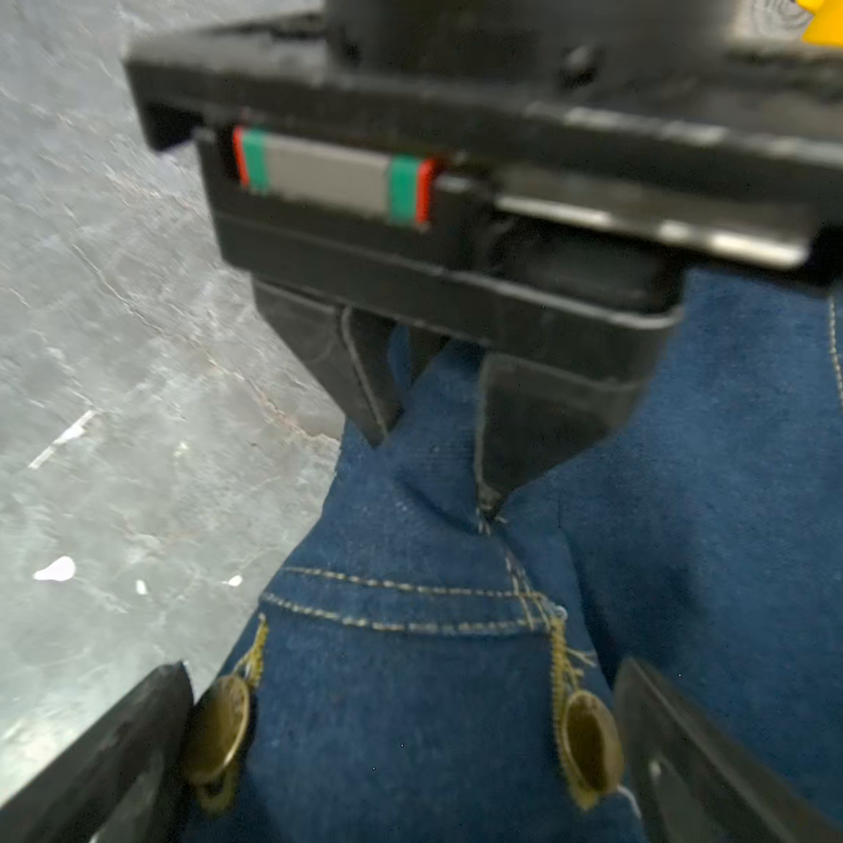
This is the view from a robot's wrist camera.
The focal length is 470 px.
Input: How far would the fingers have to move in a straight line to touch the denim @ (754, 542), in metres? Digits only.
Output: 0.133
